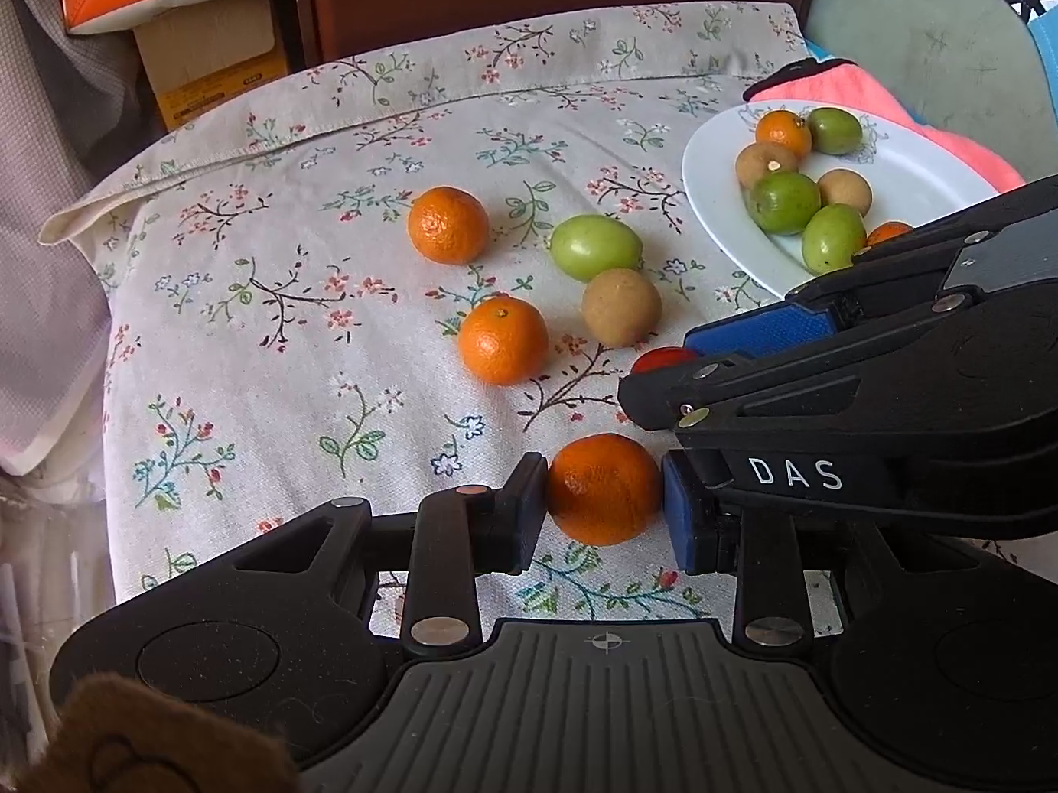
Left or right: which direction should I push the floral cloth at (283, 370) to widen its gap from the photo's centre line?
left
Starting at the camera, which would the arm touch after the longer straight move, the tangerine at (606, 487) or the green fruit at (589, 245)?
the green fruit
